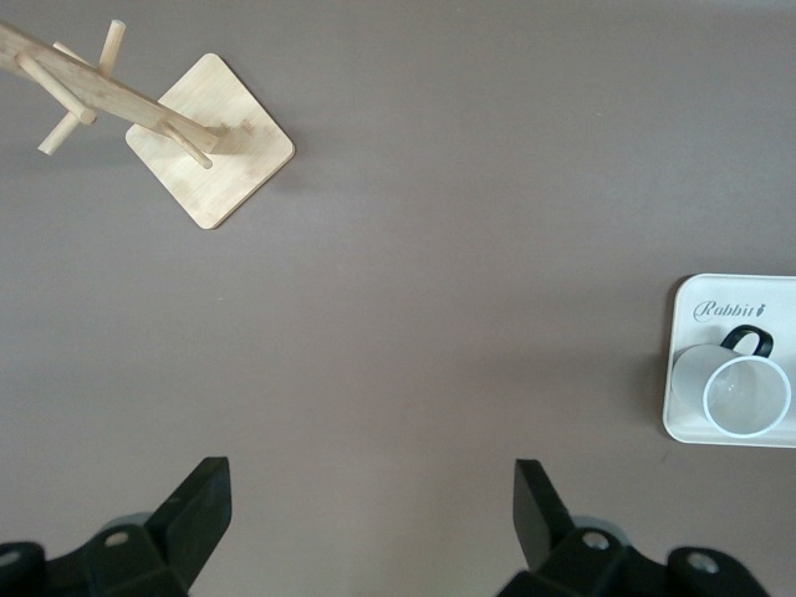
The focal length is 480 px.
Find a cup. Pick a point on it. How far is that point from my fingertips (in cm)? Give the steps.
Where the fingertips would meet: pixel (371, 486), depth ≈ 16.4 cm
Cup: pixel (739, 391), depth ≈ 61.0 cm
Forward = object depth − fingertip depth = 61.0 − 16.4 = 44.6 cm
Right of the fingertips ≈ 44.1 cm
Down from the fingertips ≈ 4.9 cm
Straight-line distance = √(forward² + right² + down²) = √(44.6² + 44.1² + 4.9²) = 62.9 cm
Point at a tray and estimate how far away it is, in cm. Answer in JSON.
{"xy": [714, 304], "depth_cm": 60.8}
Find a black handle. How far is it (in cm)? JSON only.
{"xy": [764, 348], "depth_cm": 56.4}
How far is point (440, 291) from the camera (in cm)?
62.5
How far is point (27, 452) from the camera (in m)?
0.68
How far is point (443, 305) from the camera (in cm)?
62.7
